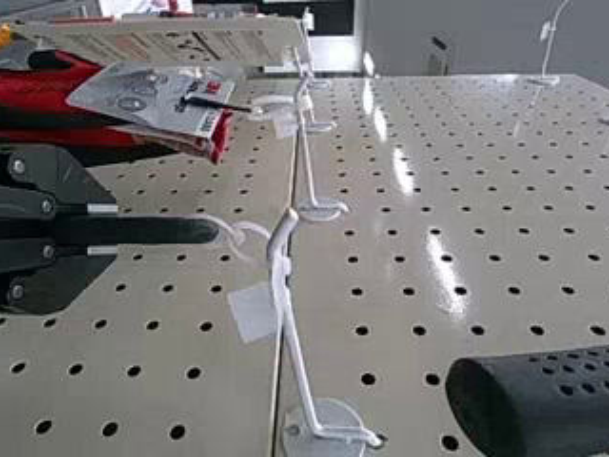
The spot at (x=303, y=107) has a depth from the camera of 25.9 cm.
The spot at (x=512, y=318) has a depth from the camera of 21.7 cm.
The white hook at pixel (x=295, y=353) has a depth from the camera of 14.2 cm.
The spot at (x=183, y=147) has a depth from the camera of 24.5 cm.
The spot at (x=236, y=391) has a depth from the camera of 18.5 cm.
The spot at (x=434, y=86) has a depth from the camera of 57.1 cm.
